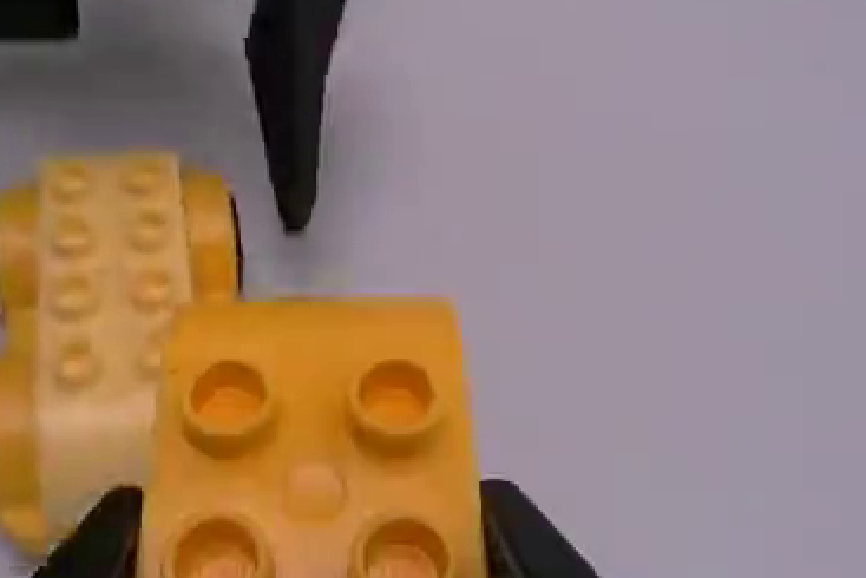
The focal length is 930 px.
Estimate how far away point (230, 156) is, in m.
0.28
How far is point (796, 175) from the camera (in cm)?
28.9
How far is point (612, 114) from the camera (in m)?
0.30
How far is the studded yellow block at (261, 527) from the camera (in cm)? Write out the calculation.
Real span ≈ 3.1 cm
Edges: (142, 527), (480, 527)
Span in the image = 480 − 142 = 338 px
Distance = focal length × real span / span in the image = 930 × 3.1 / 338 = 8.5 cm
